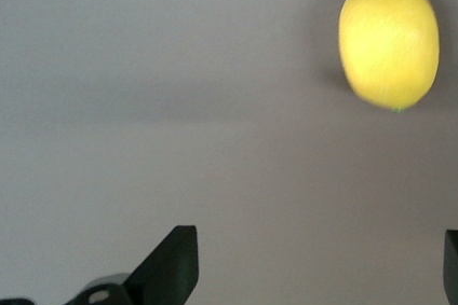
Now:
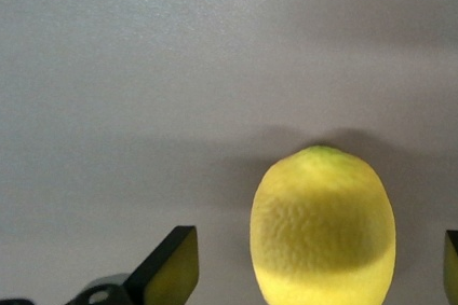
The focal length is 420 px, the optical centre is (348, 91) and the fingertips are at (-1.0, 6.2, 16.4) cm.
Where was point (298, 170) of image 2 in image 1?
out of view
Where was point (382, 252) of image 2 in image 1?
[431, 41]
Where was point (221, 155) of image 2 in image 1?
out of view
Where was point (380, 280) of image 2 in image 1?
[430, 62]
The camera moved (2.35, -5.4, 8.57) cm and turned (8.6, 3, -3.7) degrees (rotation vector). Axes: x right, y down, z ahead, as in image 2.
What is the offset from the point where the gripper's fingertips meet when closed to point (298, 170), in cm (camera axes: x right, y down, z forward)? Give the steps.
In image 1: out of view, so can't triangulate
Depth ≈ 17.1 cm
Right of the camera = (x - centre x) * depth / focal length = (298 - 348) * 17.1 / 420 = -2.0 cm
Down from the camera = (y - centre y) * depth / focal length = (170 - 91) * 17.1 / 420 = 3.2 cm
From the fingertips = (right, down, depth) - fingertips = (-2.0, 3.2, 17.1) - (-1.0, 6.2, 16.4) = (-1.0, -3.0, 0.7) cm
Would the fingertips close on that exact spot? no
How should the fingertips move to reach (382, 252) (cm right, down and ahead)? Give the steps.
In image 1: (431, 41)
Lens distortion: small
With the camera's turn undone = (431, 41) rotated by (-8.6, -3, 3.7) degrees = (409, 109)
Shift in y = 109 - 252 = -143 px
Pixels from centre = 109 - 91 = 18 px
Depth = (focal length * move down - pixels from centre * move ahead) / shift = (420 * (-5.4) - 18 * 8.57) / (-143) = (-2268 - 154.26) / (-143) = -2422.26 / (-143) = 16.9 cm
Right of the camera = (x - centre x) * depth / focal length = (382 - 348) * 16.9 / 420 = 1.4 cm
Down from the camera = (y - centre y) * depth / focal length = (252 - 91) * 16.9 / 420 = 6.5 cm
From the fingertips = (right, down, depth) - fingertips = (1.4, 6.5, 16.9) - (-1.0, 6.2, 16.4) = (2.4, 0.3, 0.5) cm
Would the fingertips close on that exact spot? maybe
